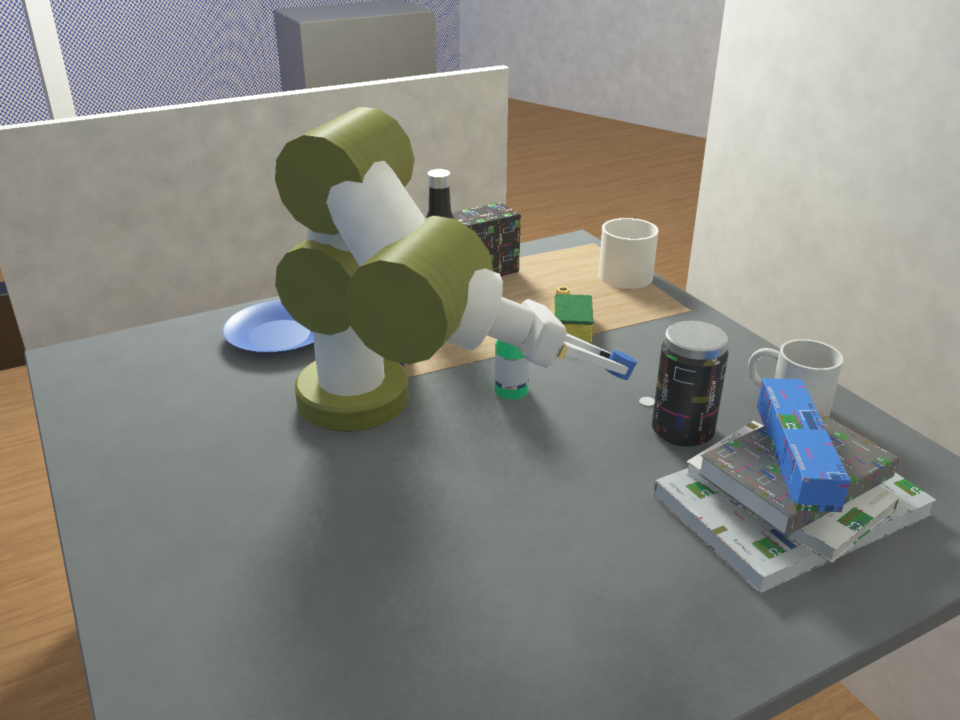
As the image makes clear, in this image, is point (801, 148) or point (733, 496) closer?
point (733, 496)

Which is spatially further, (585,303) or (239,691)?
(585,303)

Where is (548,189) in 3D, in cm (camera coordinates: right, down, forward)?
(32.5, -80.8, 416.4)

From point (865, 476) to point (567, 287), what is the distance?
1.997 feet

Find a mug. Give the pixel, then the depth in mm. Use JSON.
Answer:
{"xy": [628, 255], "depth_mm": 1398}

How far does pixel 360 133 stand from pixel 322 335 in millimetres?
250

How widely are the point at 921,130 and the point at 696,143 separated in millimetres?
3632

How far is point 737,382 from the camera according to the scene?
1186 millimetres

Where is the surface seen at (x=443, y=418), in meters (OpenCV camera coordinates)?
(-0.046, 0.074, 1.111)

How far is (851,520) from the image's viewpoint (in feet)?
2.91

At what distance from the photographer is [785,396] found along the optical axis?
3.162 ft

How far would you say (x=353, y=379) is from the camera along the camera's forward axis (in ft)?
3.53

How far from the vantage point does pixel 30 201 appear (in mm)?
1452

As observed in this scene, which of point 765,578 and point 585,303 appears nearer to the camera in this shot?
point 765,578

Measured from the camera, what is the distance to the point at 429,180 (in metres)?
1.21

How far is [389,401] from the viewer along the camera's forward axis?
108.5 cm

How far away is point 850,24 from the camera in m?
1.36

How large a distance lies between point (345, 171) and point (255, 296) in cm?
87.3

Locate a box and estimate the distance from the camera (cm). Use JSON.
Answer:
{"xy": [802, 446], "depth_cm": 88.5}
